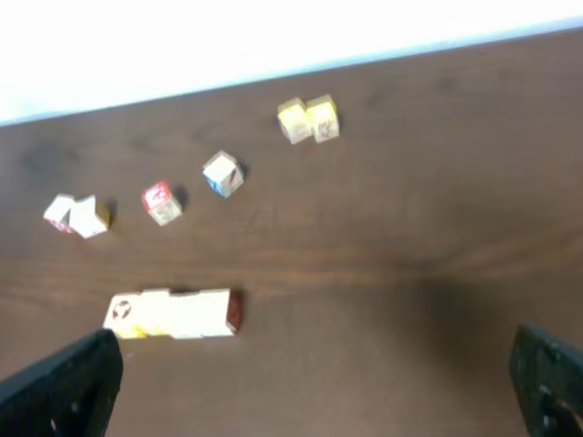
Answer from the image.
1. Test: the red-faced cube at [160, 204] width greater than 2 centimetres?
A. No B. Yes
B
